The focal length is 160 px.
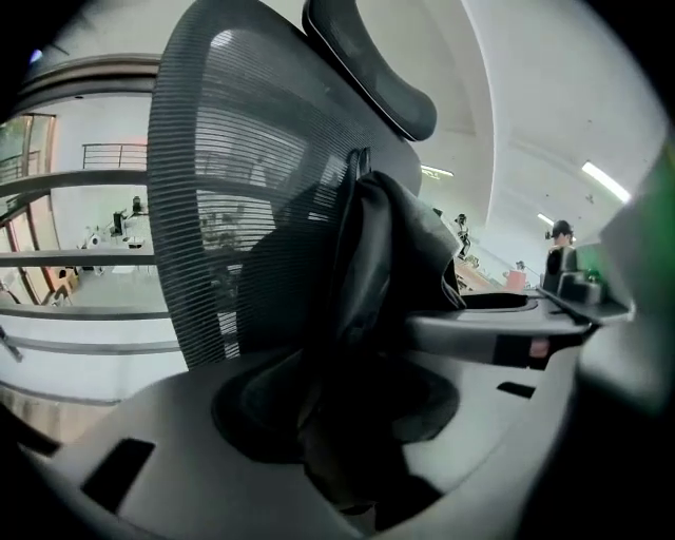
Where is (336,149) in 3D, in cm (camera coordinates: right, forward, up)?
(0.1, 17.1, 14.8)

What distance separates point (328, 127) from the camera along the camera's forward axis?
155 mm

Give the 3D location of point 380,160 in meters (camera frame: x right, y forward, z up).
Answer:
(0.076, 0.238, 0.184)

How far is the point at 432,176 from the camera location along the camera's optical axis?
14.362ft

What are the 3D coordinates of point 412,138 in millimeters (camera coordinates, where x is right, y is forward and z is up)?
(170, 274, 286)

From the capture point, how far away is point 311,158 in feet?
0.496

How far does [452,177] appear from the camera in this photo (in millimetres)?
3712

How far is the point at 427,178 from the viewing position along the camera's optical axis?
4579 mm

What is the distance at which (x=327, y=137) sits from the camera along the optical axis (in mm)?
158

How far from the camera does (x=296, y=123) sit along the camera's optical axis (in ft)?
0.419

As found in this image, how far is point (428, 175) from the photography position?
14.711ft

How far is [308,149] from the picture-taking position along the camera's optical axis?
145 mm
